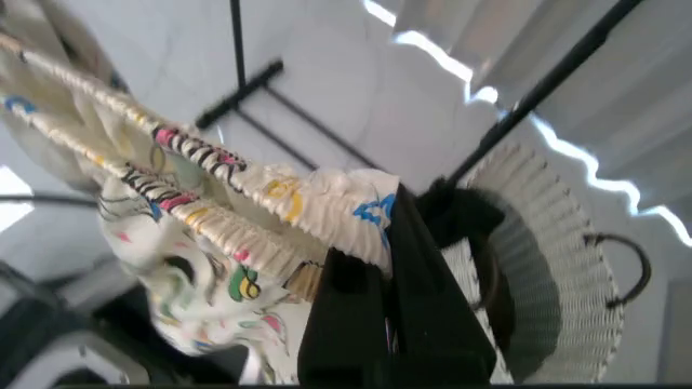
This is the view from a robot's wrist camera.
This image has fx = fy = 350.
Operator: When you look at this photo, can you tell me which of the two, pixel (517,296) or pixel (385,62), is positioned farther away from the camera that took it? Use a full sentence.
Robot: Seen from the camera, of pixel (517,296) and pixel (385,62) the further one is pixel (385,62).
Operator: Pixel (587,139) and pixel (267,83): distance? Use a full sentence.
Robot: Between pixel (587,139) and pixel (267,83), the distance is 1.24 metres.
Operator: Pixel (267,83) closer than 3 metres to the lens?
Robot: Yes.
